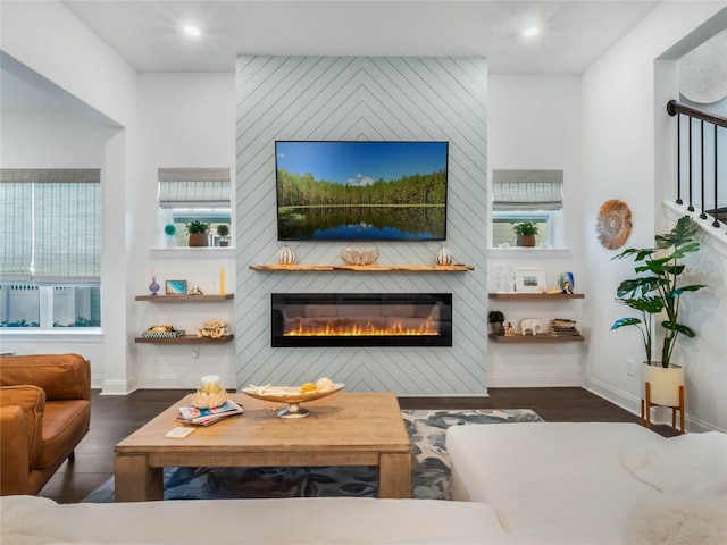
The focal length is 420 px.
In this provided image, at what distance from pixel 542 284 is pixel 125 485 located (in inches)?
151

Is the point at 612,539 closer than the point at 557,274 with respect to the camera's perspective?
Yes

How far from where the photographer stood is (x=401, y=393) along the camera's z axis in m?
3.88

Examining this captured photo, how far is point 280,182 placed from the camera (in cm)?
388

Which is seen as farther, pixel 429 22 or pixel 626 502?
pixel 429 22

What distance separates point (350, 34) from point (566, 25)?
1812 millimetres

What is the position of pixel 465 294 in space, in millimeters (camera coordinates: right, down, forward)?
(964, 210, 3941)

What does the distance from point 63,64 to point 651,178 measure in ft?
15.1

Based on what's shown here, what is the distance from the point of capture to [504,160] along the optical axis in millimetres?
4309

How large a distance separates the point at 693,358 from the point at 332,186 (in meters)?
3.15

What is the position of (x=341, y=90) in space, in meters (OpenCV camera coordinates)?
(-0.21, -1.72, 3.92)

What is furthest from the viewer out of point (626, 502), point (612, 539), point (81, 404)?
point (81, 404)

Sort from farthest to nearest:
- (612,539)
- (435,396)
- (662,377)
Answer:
(435,396) → (662,377) → (612,539)

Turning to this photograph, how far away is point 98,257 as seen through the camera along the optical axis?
439cm

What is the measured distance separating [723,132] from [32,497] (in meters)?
5.56

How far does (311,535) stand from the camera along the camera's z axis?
112 cm

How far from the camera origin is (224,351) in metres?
4.25

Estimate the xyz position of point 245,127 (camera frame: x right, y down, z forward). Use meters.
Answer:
(-1.11, -1.36, 3.91)

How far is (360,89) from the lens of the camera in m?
3.92

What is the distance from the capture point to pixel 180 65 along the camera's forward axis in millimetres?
4109

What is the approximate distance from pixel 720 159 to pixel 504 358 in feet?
9.40

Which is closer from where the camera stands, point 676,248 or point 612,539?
point 612,539

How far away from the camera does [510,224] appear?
4.46 meters
